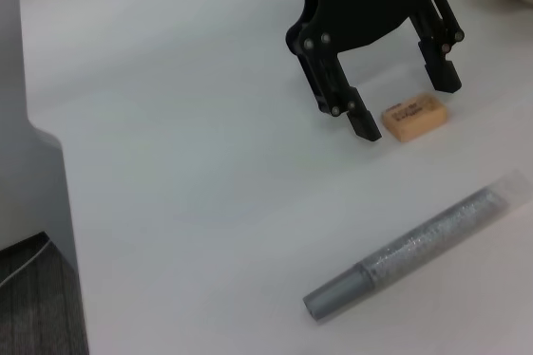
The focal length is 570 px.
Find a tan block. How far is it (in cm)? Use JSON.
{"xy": [414, 115], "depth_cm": 34.4}
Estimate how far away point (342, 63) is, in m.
0.419
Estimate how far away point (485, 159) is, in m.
0.318
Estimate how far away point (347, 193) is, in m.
0.327
